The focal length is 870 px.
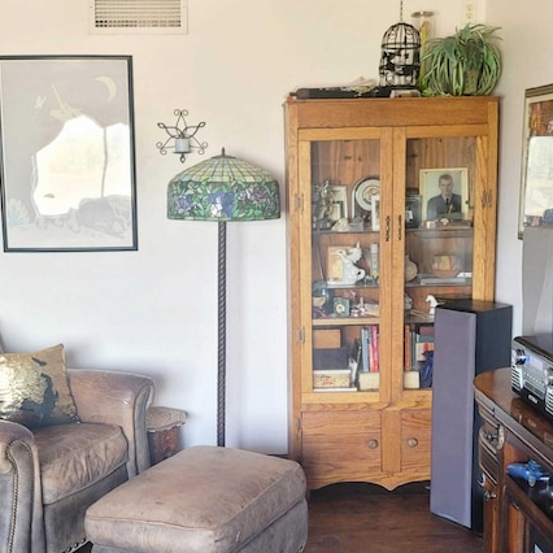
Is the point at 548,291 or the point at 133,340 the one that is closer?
the point at 548,291

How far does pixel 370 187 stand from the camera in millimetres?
3791

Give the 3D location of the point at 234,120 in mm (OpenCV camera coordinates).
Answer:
(-196, -718, 4055)

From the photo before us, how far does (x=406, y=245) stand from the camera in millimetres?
3849

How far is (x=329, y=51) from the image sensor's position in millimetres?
4067

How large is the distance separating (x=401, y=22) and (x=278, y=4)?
56cm

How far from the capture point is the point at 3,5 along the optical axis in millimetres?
3923

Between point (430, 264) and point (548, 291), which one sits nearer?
point (548, 291)

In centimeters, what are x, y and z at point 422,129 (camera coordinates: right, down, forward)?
(61, -62, 373)

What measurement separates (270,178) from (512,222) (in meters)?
1.05

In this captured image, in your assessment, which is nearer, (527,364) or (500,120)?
(527,364)

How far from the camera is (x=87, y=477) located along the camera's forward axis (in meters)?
3.13

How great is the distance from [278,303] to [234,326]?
0.24 meters

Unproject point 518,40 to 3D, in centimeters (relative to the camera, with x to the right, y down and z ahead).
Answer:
(99, -96, 368)

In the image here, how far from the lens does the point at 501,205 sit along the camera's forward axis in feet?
12.6

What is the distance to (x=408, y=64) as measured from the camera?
149 inches

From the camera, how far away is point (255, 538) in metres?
2.77

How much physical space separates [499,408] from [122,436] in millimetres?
1712

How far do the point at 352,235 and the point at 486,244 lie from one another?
0.57m

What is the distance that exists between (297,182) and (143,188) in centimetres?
78

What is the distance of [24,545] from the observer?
2.85m
